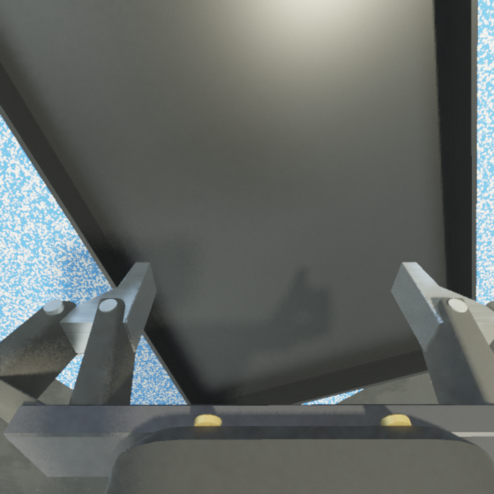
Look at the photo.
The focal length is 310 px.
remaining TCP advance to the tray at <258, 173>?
approx. 7.9 centimeters
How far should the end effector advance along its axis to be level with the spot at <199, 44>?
approx. 8.8 centimeters
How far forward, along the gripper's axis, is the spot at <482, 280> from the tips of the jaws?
approx. 7.3 centimeters
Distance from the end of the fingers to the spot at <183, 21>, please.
approx. 12.1 centimeters
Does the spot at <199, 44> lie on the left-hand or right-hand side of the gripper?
left
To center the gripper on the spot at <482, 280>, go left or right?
right
